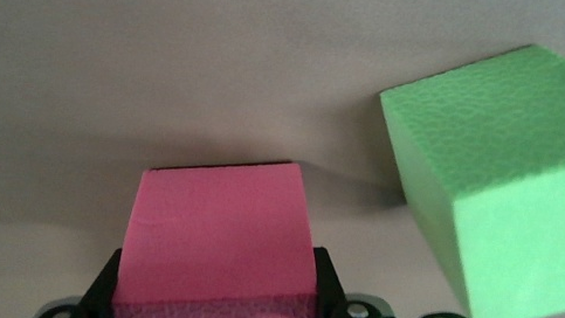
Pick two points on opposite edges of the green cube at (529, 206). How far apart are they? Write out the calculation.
Physical size ≈ 8.1 cm
Edge pixels: (491, 58), (557, 312)
Size in the image = √((557 − 491)² + (312 − 58)²) = 262 px
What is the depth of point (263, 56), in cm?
15.4
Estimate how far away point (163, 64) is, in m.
0.154
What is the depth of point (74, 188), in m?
0.178
